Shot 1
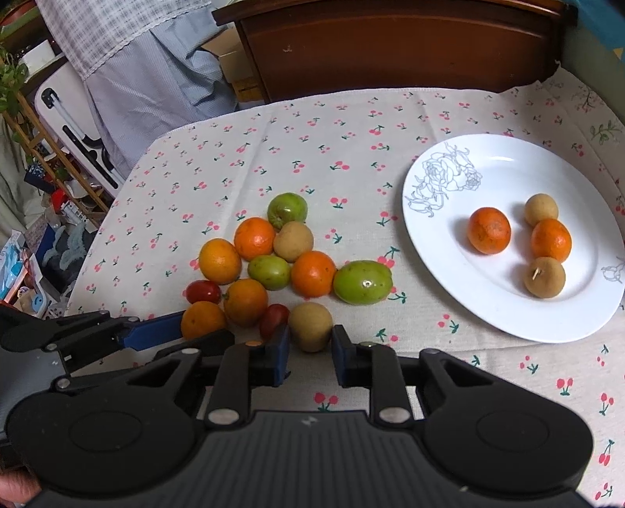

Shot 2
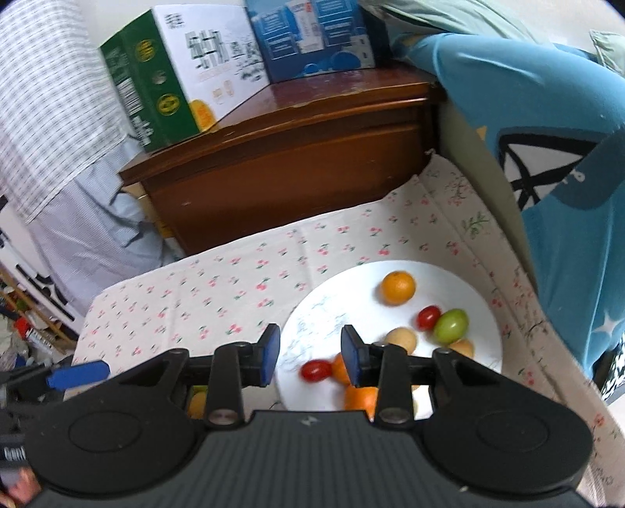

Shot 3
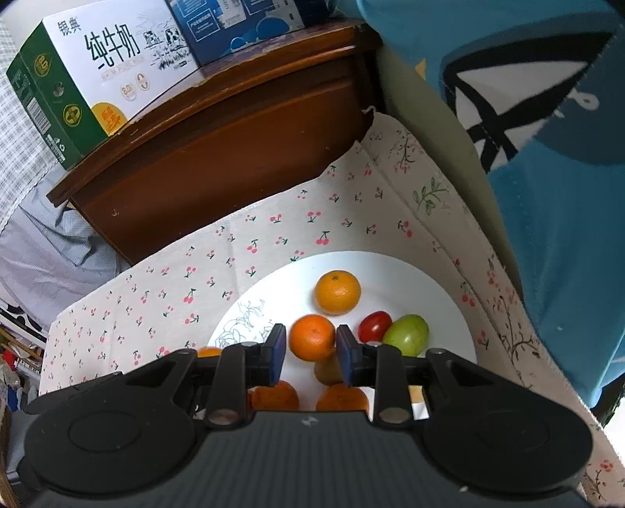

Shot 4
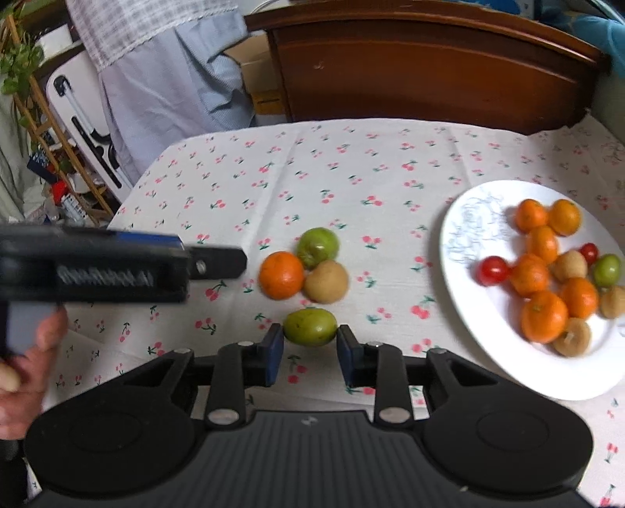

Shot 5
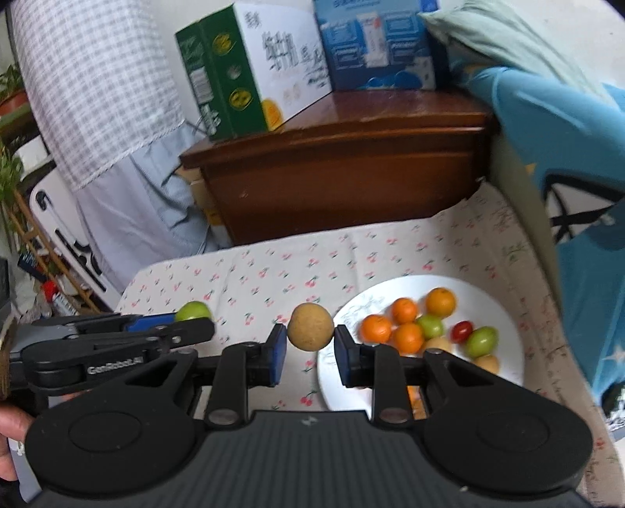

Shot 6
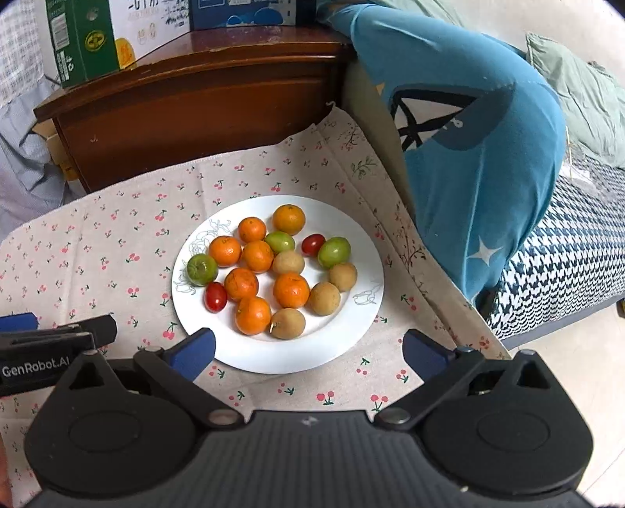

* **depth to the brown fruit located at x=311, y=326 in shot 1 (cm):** 14.8
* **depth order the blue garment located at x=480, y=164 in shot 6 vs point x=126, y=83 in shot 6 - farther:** point x=126, y=83 in shot 6
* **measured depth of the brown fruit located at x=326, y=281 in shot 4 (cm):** 18.5
